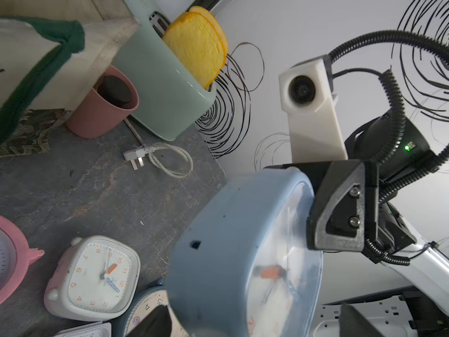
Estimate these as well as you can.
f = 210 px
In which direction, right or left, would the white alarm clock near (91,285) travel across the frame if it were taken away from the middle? Left
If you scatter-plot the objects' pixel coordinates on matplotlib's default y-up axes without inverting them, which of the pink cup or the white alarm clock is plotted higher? The white alarm clock
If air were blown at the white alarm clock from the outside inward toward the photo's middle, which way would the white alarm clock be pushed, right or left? Right
